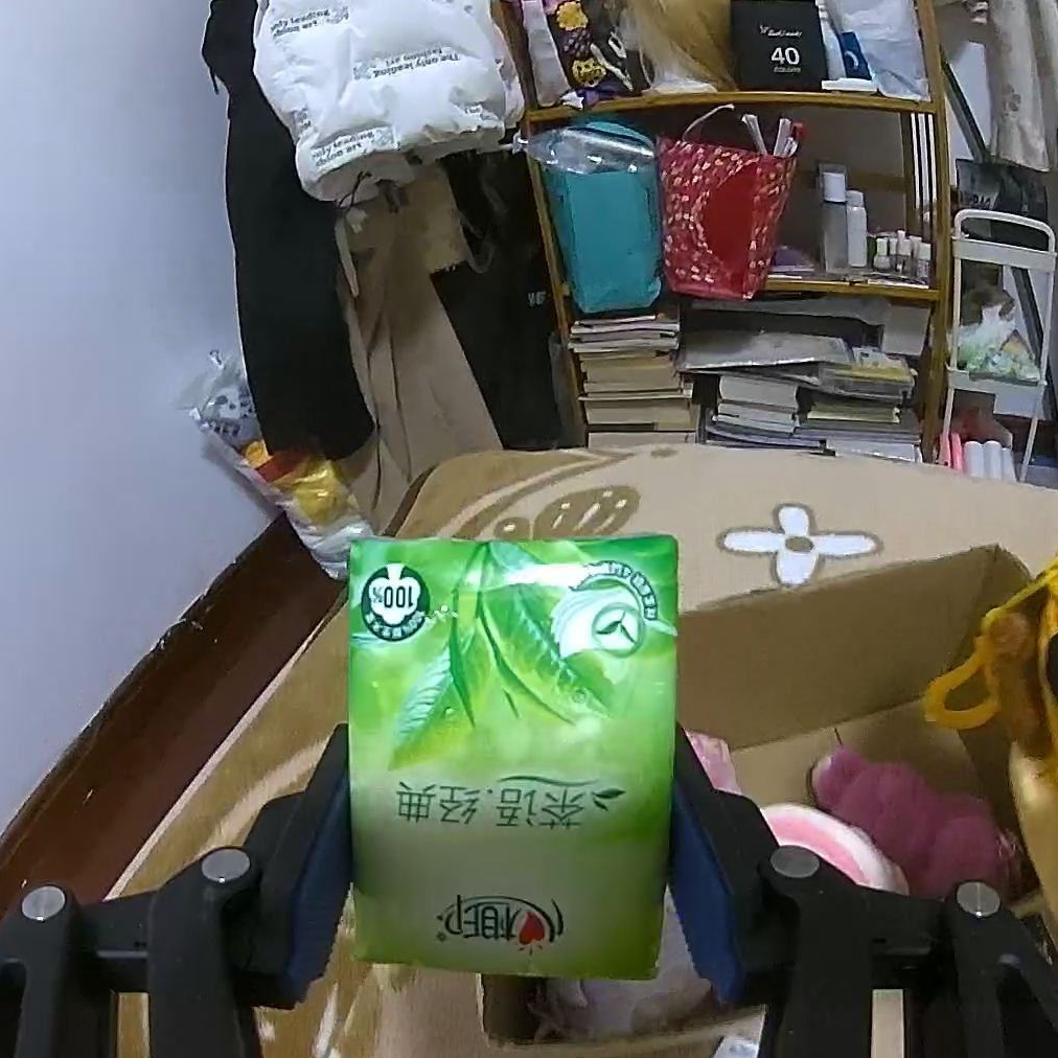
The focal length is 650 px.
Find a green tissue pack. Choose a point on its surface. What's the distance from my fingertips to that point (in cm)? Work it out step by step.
Where the fingertips would meet: at (506, 742), depth ≈ 13.1 cm
Green tissue pack: at (513, 750), depth ≈ 9.4 cm
Forward = object depth - fingertip depth = 9.4 - 13.1 = -3.7 cm
Right of the fingertips ≈ 0.1 cm
Down from the fingertips ≈ -0.9 cm
Distance = √(forward² + right² + down²) = √((-3.7)² + 0.1² + (-0.9)²) = 3.8 cm
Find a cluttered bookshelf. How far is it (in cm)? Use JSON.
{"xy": [749, 258], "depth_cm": 85.5}
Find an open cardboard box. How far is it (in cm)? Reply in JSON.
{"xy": [843, 645], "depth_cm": 25.8}
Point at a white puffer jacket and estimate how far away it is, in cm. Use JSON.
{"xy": [362, 49], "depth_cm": 58.9}
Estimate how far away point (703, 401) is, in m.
1.139
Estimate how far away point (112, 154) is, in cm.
77.3
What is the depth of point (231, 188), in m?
0.851
